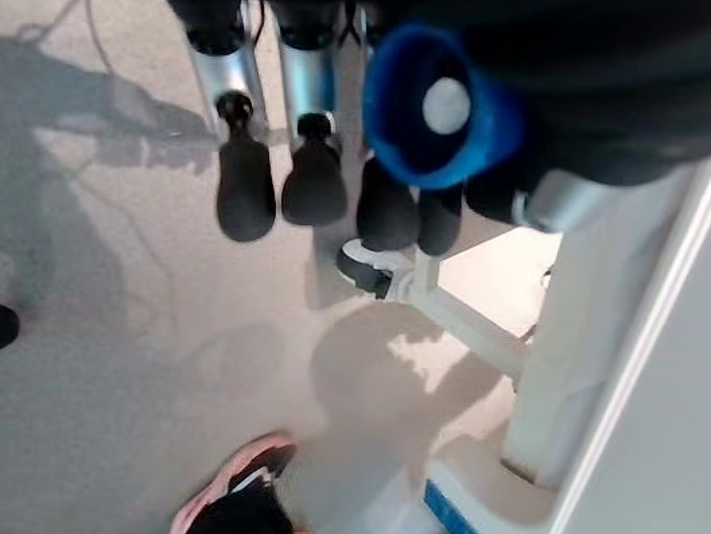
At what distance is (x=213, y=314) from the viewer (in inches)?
26.88

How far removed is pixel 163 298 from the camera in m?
0.627

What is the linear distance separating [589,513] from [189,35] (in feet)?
1.307

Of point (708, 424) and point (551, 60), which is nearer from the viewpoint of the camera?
point (551, 60)

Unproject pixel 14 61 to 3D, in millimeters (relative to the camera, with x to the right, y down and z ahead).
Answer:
(-352, -212, 451)

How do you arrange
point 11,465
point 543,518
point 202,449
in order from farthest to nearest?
point 202,449 > point 11,465 > point 543,518

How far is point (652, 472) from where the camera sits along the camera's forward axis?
0.892ft

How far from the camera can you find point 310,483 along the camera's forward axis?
0.991 m

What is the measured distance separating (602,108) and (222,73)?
0.092 m

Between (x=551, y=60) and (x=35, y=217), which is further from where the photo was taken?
(x=35, y=217)

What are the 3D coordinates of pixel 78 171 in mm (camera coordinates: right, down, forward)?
(-329, -112, 516)

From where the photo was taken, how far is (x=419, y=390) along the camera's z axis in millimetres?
1116

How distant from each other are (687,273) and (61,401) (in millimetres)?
720

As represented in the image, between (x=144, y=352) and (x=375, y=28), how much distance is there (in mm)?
666

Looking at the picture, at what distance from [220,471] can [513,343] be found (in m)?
0.606

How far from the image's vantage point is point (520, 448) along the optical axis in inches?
16.57

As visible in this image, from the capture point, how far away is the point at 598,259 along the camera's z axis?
0.942 ft

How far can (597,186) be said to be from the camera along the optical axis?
0.239 ft

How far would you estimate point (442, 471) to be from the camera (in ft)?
1.476

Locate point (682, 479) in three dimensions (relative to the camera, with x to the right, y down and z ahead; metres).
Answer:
(0.207, 0.134, 0.257)

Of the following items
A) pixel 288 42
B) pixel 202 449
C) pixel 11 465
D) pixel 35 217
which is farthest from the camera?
pixel 202 449

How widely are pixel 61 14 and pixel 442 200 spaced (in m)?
0.539

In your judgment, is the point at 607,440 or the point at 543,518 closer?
the point at 607,440
